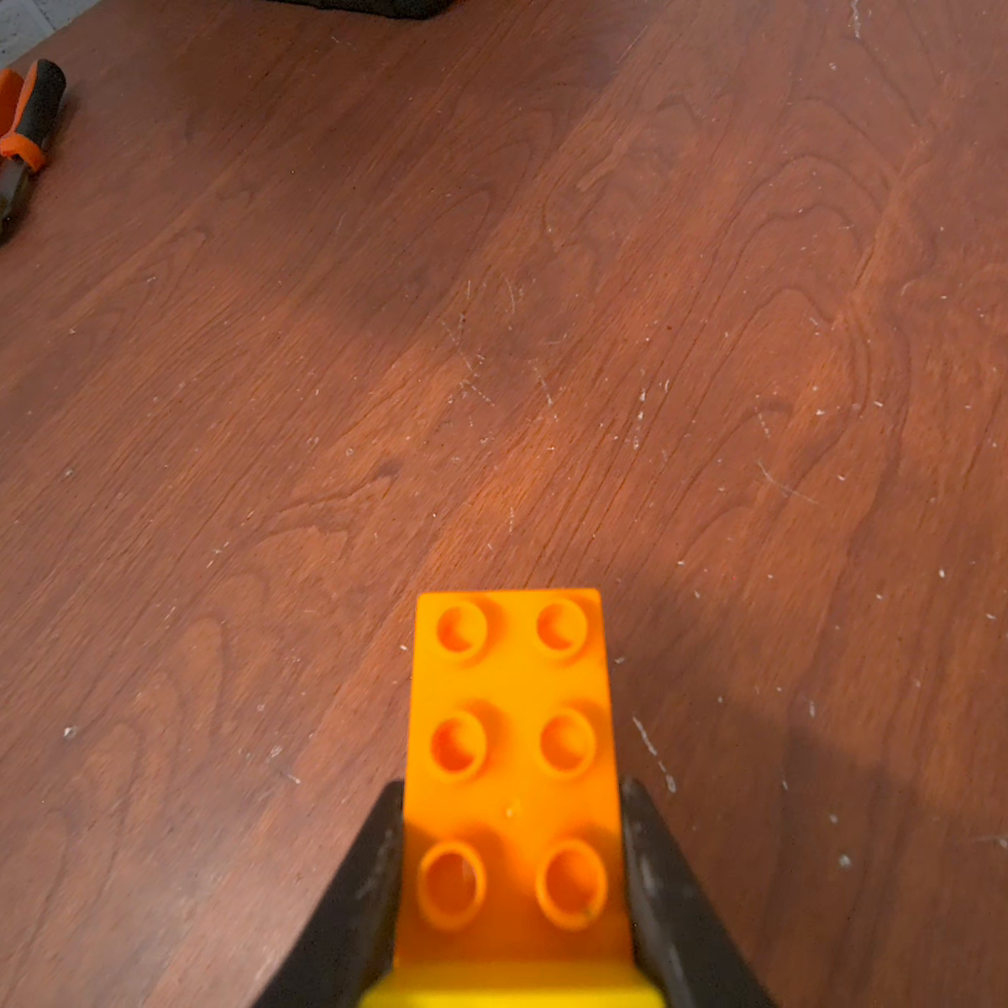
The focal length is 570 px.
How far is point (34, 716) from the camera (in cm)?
17.2
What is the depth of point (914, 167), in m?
0.220
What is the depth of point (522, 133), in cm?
27.6
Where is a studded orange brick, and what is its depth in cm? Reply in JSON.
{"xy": [511, 803], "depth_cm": 8.1}
